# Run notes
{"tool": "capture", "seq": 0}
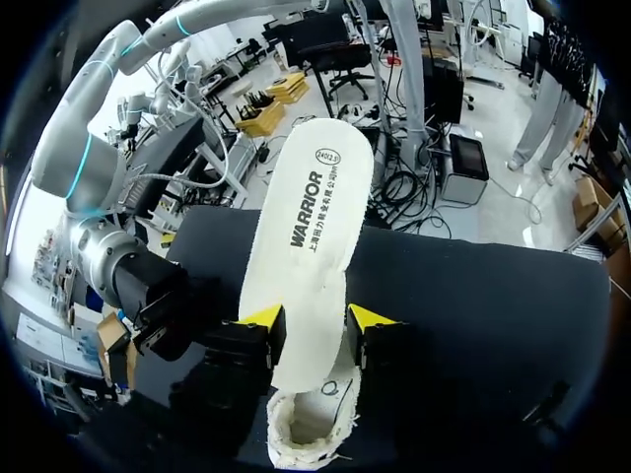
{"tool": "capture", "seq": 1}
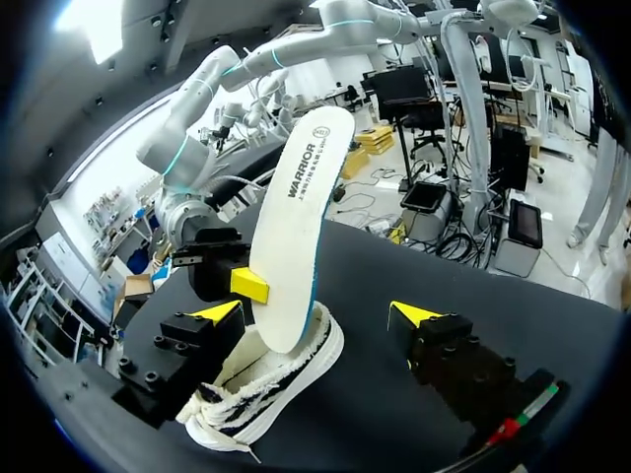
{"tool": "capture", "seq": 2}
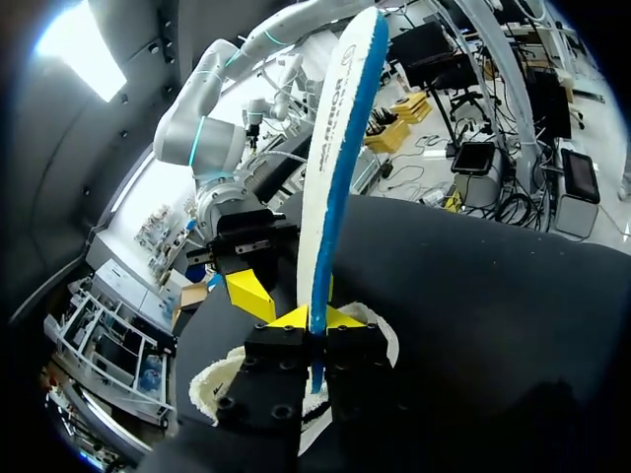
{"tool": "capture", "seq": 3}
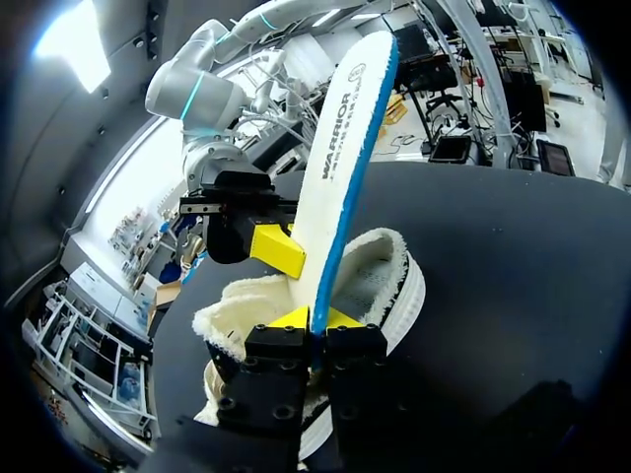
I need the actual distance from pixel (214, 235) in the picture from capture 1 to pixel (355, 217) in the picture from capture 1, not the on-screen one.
About 1525 millimetres
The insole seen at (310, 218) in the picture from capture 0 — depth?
About 139 millimetres
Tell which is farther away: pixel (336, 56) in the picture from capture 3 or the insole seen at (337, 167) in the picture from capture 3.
Pixel (336, 56) in the picture from capture 3
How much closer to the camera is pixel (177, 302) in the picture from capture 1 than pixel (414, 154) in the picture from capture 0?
572 millimetres
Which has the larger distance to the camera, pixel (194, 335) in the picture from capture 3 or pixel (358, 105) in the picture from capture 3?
Pixel (194, 335) in the picture from capture 3
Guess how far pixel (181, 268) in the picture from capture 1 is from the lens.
About 542 millimetres
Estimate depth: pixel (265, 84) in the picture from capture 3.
About 1062 millimetres
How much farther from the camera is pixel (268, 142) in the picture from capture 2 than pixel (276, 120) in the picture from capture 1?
1963 millimetres
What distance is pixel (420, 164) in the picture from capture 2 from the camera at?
About 1576 millimetres
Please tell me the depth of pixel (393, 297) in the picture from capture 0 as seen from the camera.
About 268 millimetres
